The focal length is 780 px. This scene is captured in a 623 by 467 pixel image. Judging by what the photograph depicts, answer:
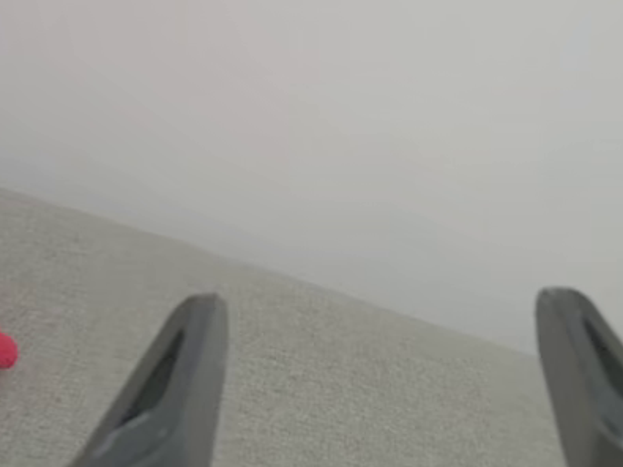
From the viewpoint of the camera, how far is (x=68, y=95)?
23.10 inches

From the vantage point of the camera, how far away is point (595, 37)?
1.850 feet

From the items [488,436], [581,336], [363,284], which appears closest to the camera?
[581,336]

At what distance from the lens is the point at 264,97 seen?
586 millimetres

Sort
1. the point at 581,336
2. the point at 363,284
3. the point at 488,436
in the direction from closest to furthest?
the point at 581,336
the point at 488,436
the point at 363,284

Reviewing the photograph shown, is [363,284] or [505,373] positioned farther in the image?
[363,284]

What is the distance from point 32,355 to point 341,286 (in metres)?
0.343

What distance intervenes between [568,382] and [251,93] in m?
0.517

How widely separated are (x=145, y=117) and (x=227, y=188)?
8.2cm

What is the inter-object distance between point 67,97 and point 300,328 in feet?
0.928

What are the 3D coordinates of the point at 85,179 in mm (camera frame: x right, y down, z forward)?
(-172, -42, 614)

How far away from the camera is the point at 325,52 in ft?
1.870

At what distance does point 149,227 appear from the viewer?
63.0cm

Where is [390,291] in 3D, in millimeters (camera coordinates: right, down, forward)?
(67, 49, 657)

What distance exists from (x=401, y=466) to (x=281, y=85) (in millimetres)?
325

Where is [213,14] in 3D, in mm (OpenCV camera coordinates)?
(-70, -157, 559)

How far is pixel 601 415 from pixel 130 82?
0.545m

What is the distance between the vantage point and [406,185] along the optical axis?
61.7 centimetres

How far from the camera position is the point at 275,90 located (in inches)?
22.98

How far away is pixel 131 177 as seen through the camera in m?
0.614

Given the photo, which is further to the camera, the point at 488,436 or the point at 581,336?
the point at 488,436

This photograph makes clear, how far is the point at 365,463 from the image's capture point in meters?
0.339
